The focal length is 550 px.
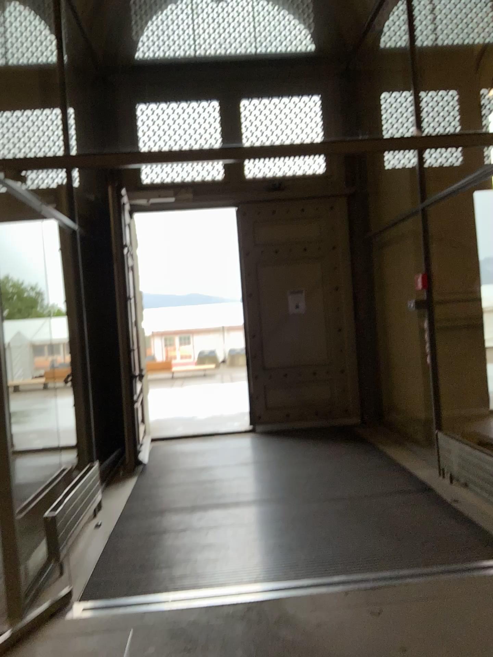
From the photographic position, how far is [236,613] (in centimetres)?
270

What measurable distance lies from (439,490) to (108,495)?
2.79 metres

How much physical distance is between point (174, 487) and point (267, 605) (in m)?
2.24

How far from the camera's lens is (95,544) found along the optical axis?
375 cm

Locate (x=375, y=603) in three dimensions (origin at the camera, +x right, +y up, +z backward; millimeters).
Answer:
(622, -1350, -2689)

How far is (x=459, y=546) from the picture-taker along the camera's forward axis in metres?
3.27

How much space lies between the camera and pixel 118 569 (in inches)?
130

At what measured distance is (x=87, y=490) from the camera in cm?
407

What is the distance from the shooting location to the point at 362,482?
462 centimetres

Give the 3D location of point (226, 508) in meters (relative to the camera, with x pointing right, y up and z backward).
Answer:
(-0.17, -1.39, -4.23)

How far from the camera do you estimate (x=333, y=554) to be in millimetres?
3277

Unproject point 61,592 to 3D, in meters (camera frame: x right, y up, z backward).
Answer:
(-1.04, -1.48, -3.07)

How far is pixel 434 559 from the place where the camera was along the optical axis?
122 inches

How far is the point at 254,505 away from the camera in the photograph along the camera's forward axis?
13.9 ft
